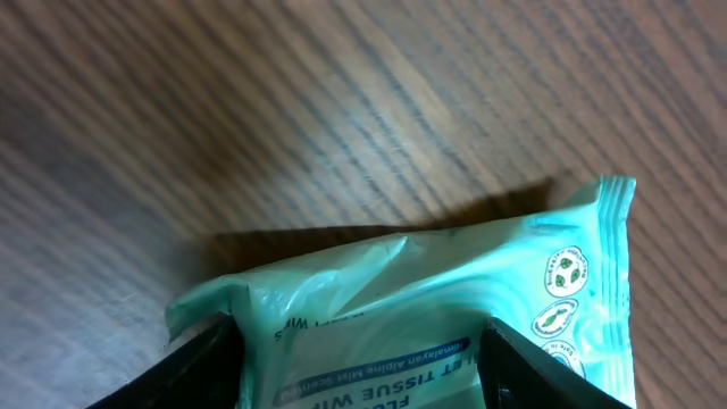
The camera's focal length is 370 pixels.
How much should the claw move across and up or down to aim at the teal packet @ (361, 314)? Right by 0.0 inches, then up by 0.5 inches
